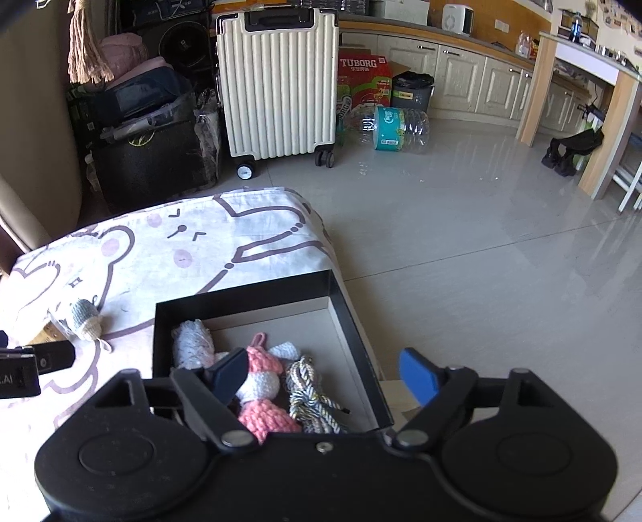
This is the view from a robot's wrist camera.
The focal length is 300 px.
the floor seen at [502, 249] depth from viewpoint - 72.9 centimeters
the floor seen at [502, 249] / the spot at pixel [416, 215] distance - 26.6 centimeters
range to the spot at pixel [112, 77] - 56.5 centimeters
distance camera to the spot at pixel [139, 266] - 41.5 centimeters
the spot at pixel [362, 319] distance to camera - 57.5 centimeters
farthest of the spot at pixel [196, 247] and the spot at pixel [187, 178] - the spot at pixel [187, 178]
the spot at pixel [416, 215] camera distance - 80.4 centimeters
distance camera to the spot at pixel [362, 228] - 75.3 centimeters
